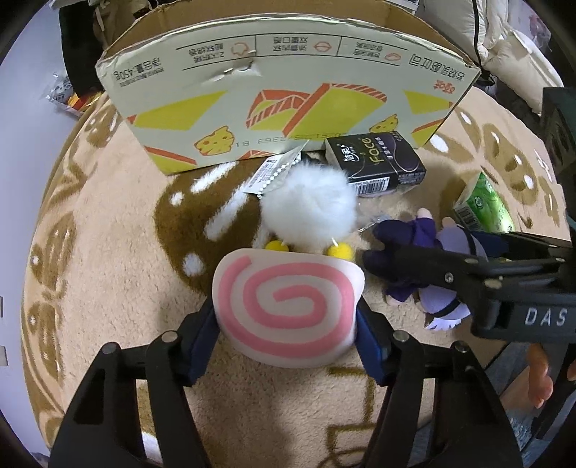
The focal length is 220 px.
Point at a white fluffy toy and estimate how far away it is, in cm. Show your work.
Position in the image: (310, 212)
Opposite edges: (260, 202), (356, 214)
Apparent size = √((356 − 260)² + (214 − 202)²) = 97 px
Real size ≈ 5.8 cm
Distance = focal length × real size / apparent size = 220 × 5.8 / 97 = 13.2 cm
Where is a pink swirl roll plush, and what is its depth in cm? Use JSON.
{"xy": [284, 309], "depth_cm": 9.1}
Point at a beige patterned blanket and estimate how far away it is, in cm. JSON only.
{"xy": [129, 244], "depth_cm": 14.1}
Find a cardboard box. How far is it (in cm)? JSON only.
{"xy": [216, 90], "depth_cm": 9.4}
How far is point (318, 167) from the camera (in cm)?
12.2
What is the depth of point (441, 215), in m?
0.162
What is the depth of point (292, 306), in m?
0.092
